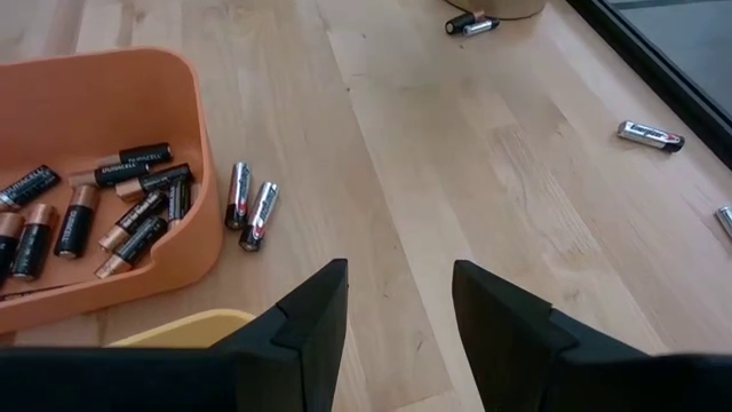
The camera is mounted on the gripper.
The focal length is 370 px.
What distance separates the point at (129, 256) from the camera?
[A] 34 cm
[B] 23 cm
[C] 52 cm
[B] 23 cm
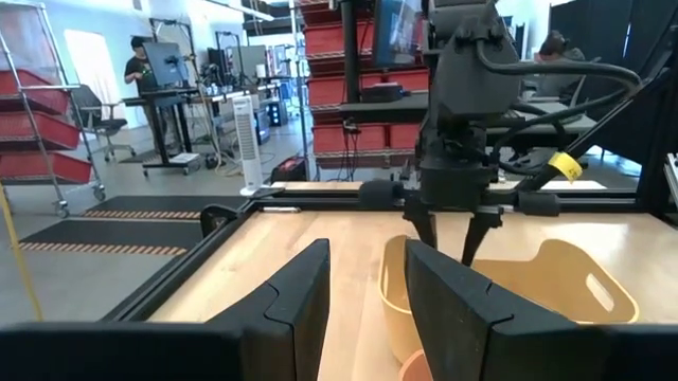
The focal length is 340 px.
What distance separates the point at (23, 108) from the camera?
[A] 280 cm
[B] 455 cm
[A] 280 cm
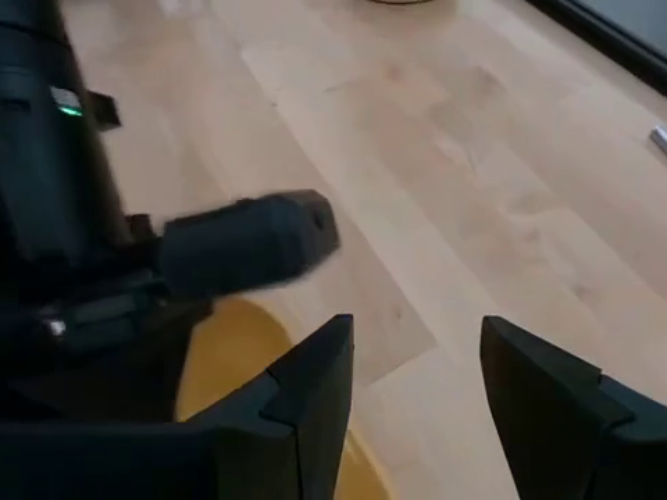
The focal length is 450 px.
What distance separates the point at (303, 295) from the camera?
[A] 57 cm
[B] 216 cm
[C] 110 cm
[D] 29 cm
[D] 29 cm
